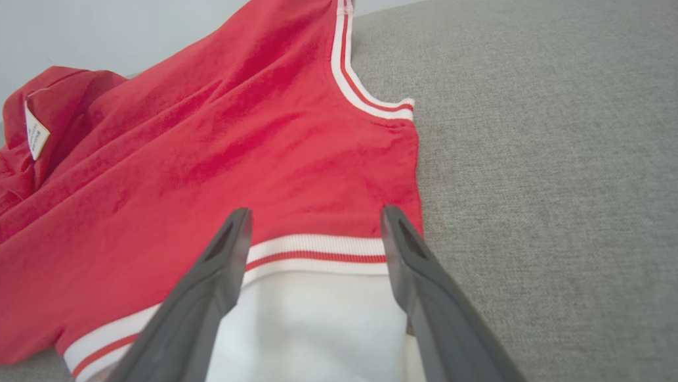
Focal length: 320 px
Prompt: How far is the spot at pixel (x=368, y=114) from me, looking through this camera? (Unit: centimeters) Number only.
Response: 18.9

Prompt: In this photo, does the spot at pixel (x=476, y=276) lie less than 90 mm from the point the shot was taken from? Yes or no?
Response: no

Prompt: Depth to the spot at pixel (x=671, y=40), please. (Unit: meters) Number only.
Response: 0.188

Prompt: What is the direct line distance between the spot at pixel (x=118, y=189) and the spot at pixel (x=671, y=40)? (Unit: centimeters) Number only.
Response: 33.5

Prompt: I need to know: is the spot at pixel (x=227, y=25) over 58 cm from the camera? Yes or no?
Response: no

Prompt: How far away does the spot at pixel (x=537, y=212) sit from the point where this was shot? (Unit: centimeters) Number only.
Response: 13.2

